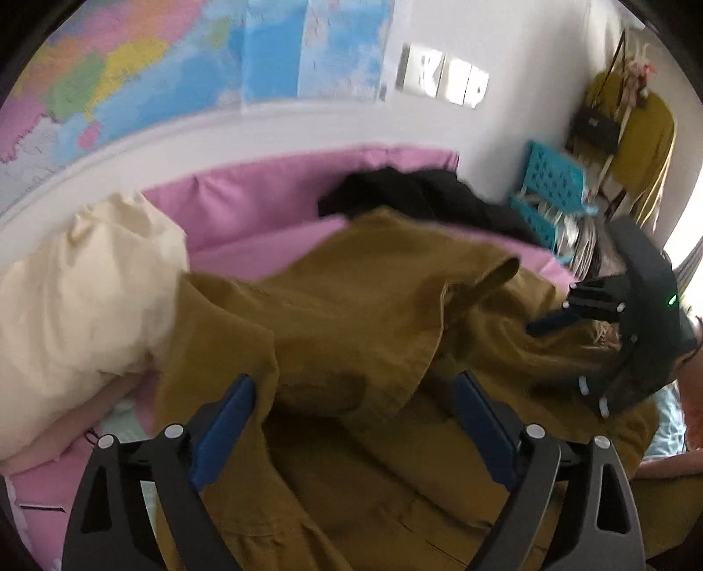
Could you figure out which of the spot at 390,113 and the spot at 275,110 is farther away?
the spot at 390,113
Could you figure out which of the spot at 206,417 and the spot at 143,341 is farther away?
the spot at 143,341
Could you figure out which of the spot at 439,222 and the spot at 343,82 is farther away?
the spot at 439,222
What's the distance to the spot at 204,130 from the camera position?
10.4 inches
